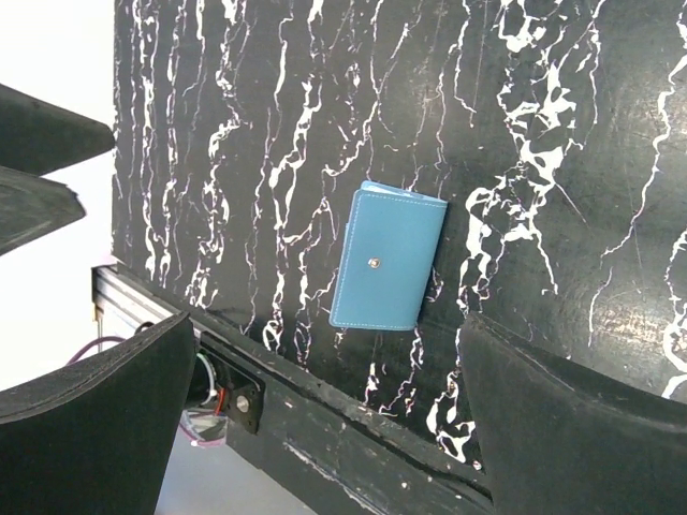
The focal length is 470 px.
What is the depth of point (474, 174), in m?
0.34
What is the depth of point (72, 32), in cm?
62.2
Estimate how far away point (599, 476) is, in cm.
7.1
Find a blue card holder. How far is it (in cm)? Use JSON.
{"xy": [392, 235], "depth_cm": 34.2}
